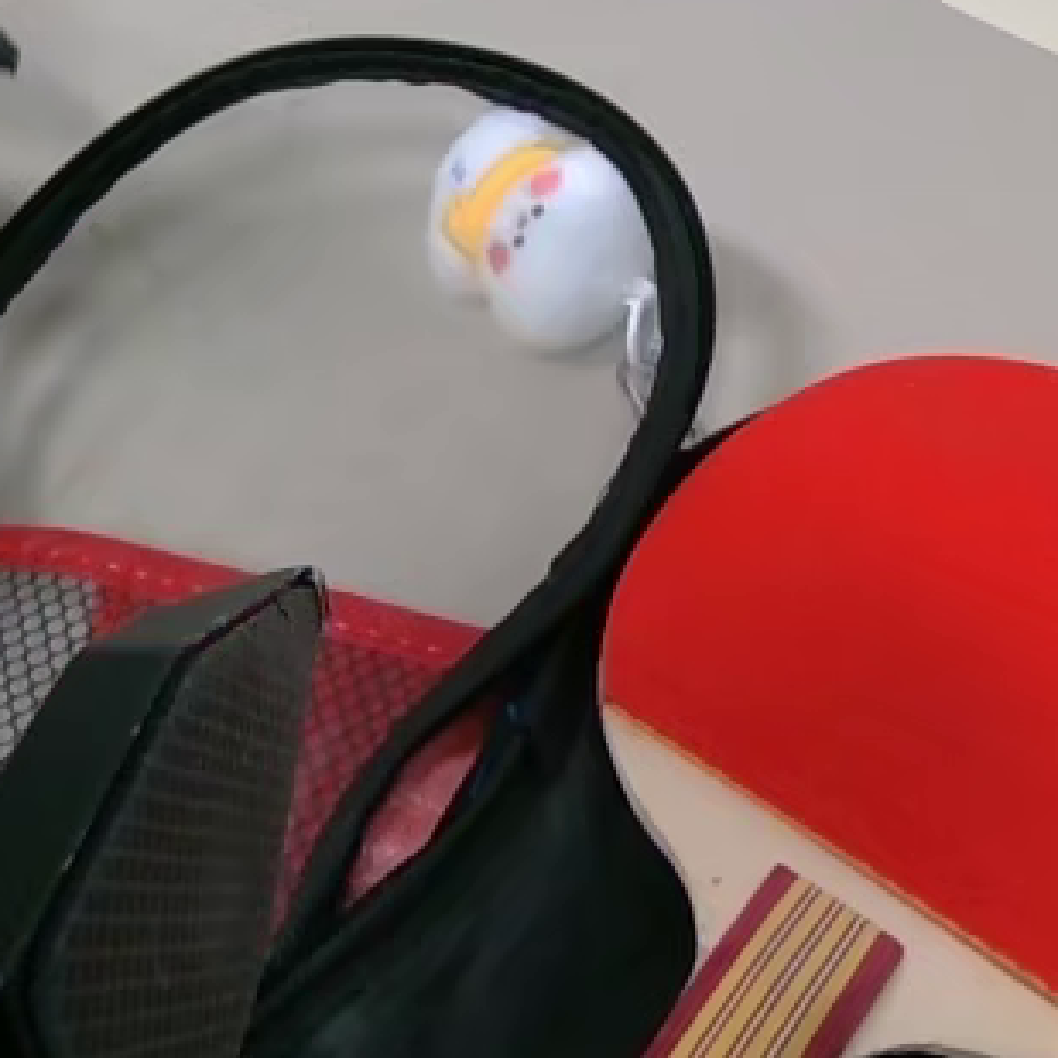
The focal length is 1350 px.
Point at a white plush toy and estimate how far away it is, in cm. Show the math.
Pixel: (539, 231)
Edge pixels: (442, 168), (633, 296)
Apparent span = √((633 - 442)² + (296 - 168)²) = 230 px
Real span ≈ 5.7 cm
Depth = focal length × real span / apparent span = 1350 × 5.7 / 230 = 33.5 cm
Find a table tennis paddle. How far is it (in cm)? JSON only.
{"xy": [987, 905], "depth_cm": 21.8}
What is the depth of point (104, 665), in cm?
7.8
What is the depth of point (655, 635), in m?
0.253
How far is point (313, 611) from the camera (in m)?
0.103
